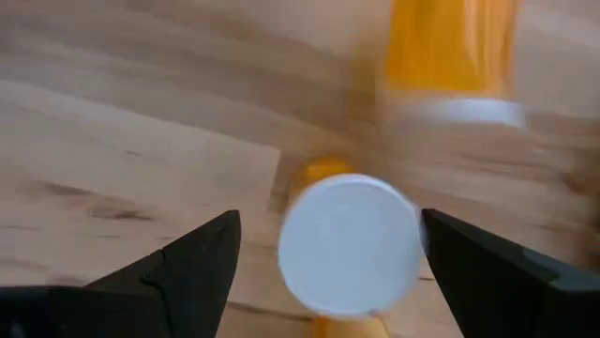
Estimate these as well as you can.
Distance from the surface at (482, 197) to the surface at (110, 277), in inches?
approx. 6.6 in
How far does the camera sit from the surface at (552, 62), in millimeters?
approx. 148 mm
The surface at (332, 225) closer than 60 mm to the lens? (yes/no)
no
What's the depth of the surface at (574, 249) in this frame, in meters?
approx. 0.171 m
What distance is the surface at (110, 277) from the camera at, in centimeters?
approx. 6.1 cm
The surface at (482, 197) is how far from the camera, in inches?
approx. 6.4 in
